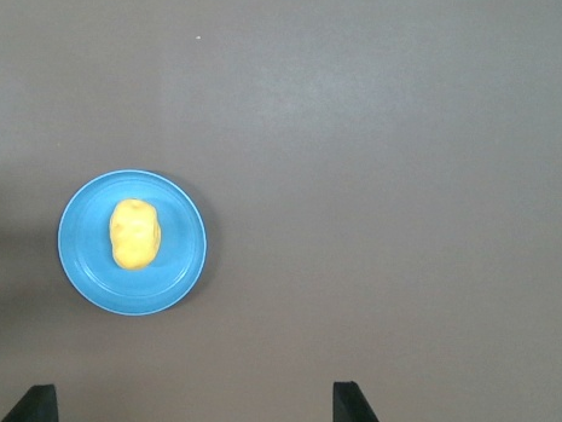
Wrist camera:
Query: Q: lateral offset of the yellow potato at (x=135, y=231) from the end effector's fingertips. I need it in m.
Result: Left 0.099 m.
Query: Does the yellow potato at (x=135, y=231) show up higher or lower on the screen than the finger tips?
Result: Higher.
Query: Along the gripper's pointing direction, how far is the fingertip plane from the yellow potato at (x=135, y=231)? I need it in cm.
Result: 42.6 cm.
